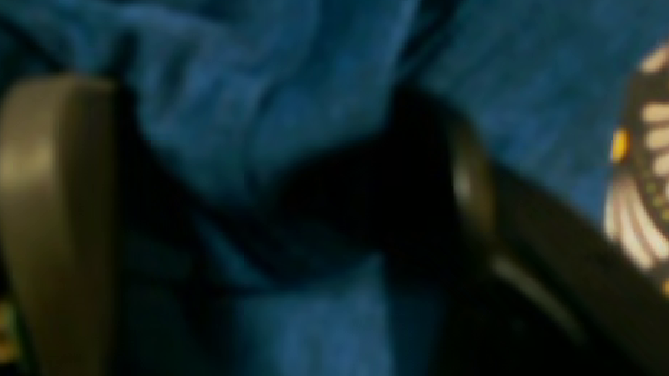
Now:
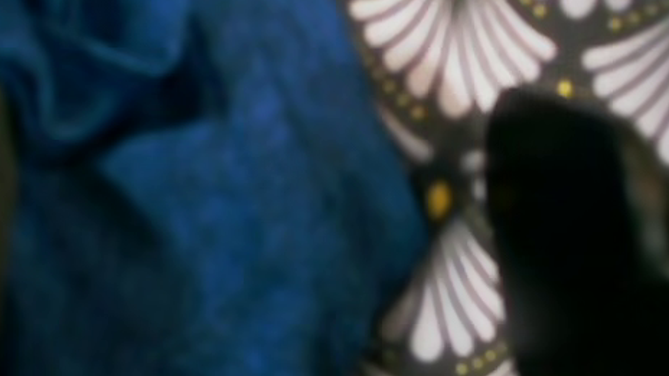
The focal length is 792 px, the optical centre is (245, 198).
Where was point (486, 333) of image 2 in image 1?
hidden
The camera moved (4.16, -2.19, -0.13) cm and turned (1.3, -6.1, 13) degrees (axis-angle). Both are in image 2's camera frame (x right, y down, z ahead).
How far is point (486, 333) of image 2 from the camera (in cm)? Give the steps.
Match in image 1: hidden, so can't triangulate
Depth by eye ≈ 12.7 cm
